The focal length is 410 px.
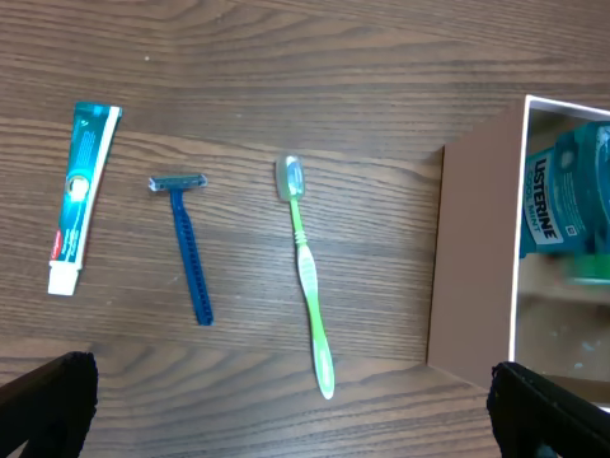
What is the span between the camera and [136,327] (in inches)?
11.75

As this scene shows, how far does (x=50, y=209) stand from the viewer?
0.298 m

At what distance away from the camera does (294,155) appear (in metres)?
0.335

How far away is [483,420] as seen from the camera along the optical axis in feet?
1.105

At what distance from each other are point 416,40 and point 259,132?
0.545ft

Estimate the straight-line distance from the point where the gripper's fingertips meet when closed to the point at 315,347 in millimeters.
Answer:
225

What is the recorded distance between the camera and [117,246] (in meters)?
0.303

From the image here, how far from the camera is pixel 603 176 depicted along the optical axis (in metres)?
0.234

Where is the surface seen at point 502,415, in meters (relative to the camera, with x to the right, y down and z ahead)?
(0.043, 0.041, 0.091)

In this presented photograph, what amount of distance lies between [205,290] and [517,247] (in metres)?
0.211

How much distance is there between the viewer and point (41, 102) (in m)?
0.306

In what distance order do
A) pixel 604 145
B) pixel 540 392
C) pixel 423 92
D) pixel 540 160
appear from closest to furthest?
pixel 540 392 → pixel 604 145 → pixel 540 160 → pixel 423 92

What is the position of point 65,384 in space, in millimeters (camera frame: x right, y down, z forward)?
(-48, 31, 81)

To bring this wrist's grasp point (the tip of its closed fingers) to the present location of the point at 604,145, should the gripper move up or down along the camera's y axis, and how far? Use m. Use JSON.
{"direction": "up", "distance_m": 0.081}

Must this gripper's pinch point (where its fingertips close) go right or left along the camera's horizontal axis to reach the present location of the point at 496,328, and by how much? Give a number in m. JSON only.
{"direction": "right", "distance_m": 0.122}

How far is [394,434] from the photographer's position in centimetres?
32.3

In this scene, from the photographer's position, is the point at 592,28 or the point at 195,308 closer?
the point at 195,308

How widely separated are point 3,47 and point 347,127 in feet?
0.903

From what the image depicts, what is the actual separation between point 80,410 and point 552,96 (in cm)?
43.8

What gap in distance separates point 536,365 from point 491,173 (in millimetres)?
179

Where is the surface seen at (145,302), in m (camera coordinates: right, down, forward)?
(-0.119, 0.054, 0.302)

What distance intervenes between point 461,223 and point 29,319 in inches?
12.72

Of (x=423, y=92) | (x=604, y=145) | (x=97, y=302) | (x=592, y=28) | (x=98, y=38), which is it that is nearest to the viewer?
(x=604, y=145)

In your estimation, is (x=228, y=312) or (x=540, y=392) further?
(x=228, y=312)

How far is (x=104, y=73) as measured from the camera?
317 mm

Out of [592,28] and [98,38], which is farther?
[592,28]

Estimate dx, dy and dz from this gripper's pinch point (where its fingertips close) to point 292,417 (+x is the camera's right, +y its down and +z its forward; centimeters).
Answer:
(-0.5, 10.9, 21.6)
